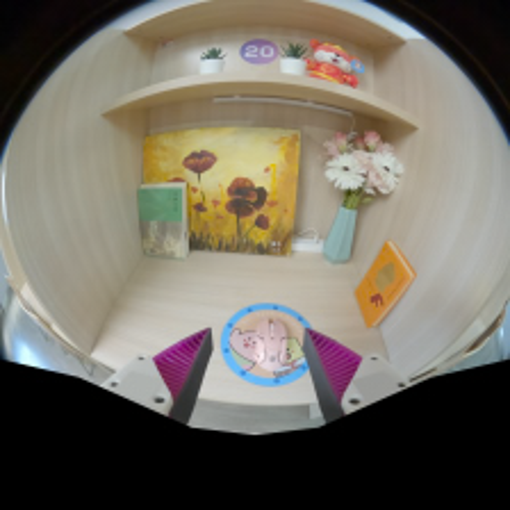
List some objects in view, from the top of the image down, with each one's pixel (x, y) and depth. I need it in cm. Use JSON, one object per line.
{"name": "pink and white flower", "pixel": [372, 140], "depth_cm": 37.0}
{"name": "pink and white flower", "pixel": [340, 142], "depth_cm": 42.3}
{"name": "pink and white flower", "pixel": [360, 144], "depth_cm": 41.6}
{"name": "pink and white flower", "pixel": [383, 146], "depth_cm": 37.5}
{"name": "pink and white flower", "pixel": [374, 181], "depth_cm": 39.9}
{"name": "yellow flower painting", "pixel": [242, 183], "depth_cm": 55.2}
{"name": "green book", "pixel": [162, 208], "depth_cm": 55.6}
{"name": "white power strip", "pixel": [299, 244], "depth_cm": 68.0}
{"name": "light blue vase", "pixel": [338, 247], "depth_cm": 57.7}
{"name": "orange book", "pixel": [390, 274], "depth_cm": 38.3}

